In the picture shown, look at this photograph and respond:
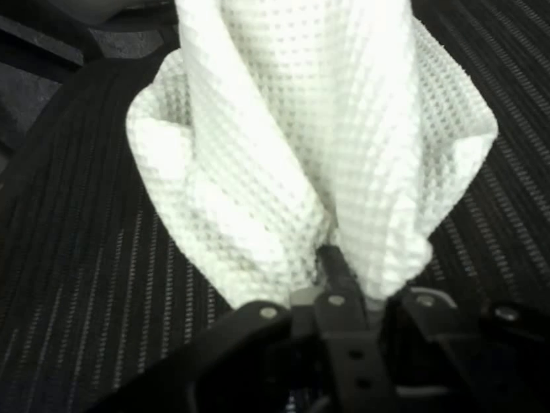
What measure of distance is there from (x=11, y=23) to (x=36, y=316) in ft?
3.135

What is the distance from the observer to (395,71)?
0.150 meters

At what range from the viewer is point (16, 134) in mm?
1075

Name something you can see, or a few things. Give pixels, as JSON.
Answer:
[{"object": "dark mesh backrest", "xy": [80, 290]}, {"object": "bunched cloth", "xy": [299, 124]}]

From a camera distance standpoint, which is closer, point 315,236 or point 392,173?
point 392,173

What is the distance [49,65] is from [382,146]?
3.109ft

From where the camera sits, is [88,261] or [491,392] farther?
[88,261]

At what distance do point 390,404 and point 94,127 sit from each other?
32.1cm

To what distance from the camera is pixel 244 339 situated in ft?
0.356

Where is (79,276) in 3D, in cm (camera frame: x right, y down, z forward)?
(-10.7, 3.8, 26.0)

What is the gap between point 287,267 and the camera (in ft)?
0.537

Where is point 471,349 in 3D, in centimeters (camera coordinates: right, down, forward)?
(4.0, 2.9, 9.9)

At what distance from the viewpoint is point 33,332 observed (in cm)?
24.2

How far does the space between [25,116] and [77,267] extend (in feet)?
3.058

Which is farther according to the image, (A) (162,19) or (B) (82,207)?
(A) (162,19)

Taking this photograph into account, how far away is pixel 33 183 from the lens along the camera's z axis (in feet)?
1.067

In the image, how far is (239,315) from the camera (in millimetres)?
119

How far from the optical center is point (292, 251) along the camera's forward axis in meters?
0.165
